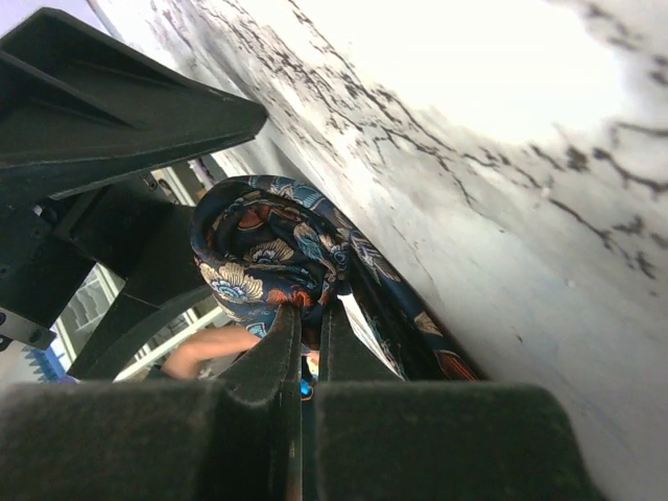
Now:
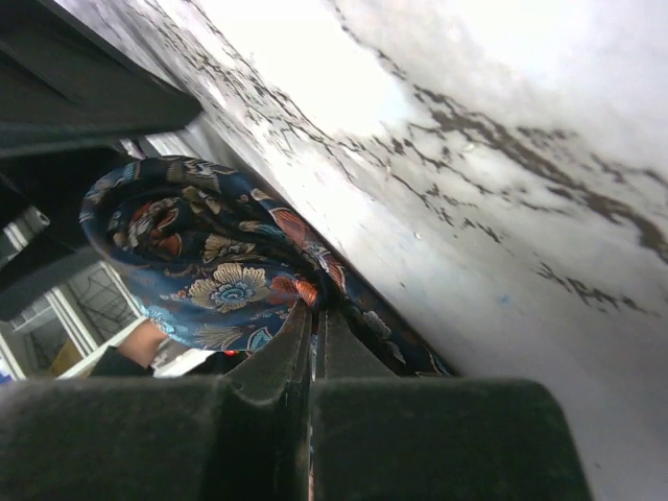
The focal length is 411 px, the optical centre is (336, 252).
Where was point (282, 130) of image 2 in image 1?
[375, 140]
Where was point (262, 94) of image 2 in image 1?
[355, 95]
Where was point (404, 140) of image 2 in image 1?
[595, 150]
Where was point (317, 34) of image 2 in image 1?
out of view
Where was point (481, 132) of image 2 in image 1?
out of view
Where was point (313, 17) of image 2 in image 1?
out of view
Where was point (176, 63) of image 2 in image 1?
[249, 67]
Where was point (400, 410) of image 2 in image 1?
on the gripper
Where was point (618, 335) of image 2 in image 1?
out of view
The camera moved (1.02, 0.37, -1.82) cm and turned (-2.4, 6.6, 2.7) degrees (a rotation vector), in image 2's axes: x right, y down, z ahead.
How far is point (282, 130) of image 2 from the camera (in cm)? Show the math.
In image 1: (375, 140)
Lens distortion: small
With the camera's turn undone = (375, 140) rotated by (2.4, -6.6, -2.7) degrees = (322, 121)
Parallax in x = 322 − 282 = 40 px
Pixels from centre = 322 − 336 = -14 px
Depth = (focal length × move right − pixels from centre × move ahead) / parallax = (411 × 1.02 − (-14) × (-1.82)) / 40 = (419.22 − 25.48) / 40 = 393.74 / 40 = 9.8 cm
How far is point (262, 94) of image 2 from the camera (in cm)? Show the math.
In image 1: (355, 95)
Lens distortion: small
With the camera's turn undone = (355, 95) rotated by (2.4, -6.6, -2.7) degrees = (300, 75)
Parallax in x = 300 − 262 = 38 px
Pixels from centre = 300 − 336 = -36 px
Depth = (focal length × move right − pixels from centre × move ahead) / parallax = (411 × 1.02 − (-36) × (-1.82)) / 38 = (419.22 − 65.52) / 38 = 353.7 / 38 = 9.3 cm
